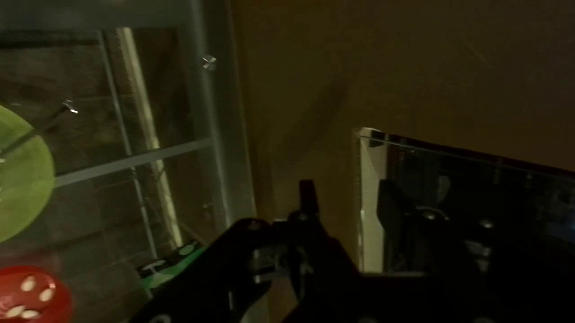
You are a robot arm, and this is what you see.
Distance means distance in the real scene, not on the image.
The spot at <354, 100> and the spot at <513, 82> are 0.183 m apart.
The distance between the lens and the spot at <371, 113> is 0.423 m.
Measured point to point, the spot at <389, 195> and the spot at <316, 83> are 0.347 m apart.
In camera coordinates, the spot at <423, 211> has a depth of 0.133 m.
